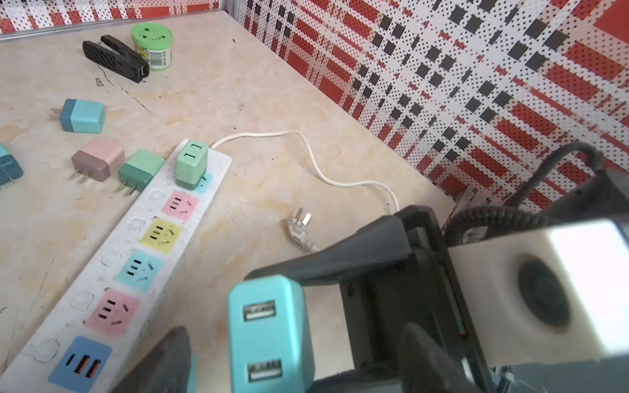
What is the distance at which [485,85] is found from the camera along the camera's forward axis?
530mm

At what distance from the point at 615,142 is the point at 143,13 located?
3.022 feet

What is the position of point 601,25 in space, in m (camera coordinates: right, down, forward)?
(0.390, -0.221, 0.417)

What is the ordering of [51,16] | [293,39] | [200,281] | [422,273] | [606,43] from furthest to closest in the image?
[293,39], [51,16], [606,43], [200,281], [422,273]

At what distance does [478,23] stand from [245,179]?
45.1 centimetres

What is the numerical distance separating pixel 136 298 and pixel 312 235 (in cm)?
23.0

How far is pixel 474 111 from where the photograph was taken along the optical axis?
1.840ft

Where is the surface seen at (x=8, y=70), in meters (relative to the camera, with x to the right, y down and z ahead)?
(-0.473, -0.182, 0.410)

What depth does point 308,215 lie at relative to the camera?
417 mm

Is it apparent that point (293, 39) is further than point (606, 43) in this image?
Yes

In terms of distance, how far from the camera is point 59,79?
1.422 feet

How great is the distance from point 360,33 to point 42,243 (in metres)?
0.622

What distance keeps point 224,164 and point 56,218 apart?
0.666 ft

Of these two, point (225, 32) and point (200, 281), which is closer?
point (200, 281)

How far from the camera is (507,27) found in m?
0.473

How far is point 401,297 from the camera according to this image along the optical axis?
16.1 centimetres

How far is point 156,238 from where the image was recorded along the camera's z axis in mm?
324

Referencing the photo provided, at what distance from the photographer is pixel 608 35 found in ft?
1.372

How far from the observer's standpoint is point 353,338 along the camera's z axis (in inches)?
7.28

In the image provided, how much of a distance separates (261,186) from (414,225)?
31.3 centimetres

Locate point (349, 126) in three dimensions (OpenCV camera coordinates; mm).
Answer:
(71, -137, 614)

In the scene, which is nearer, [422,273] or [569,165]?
[422,273]

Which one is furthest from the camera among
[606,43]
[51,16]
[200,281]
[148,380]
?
[51,16]
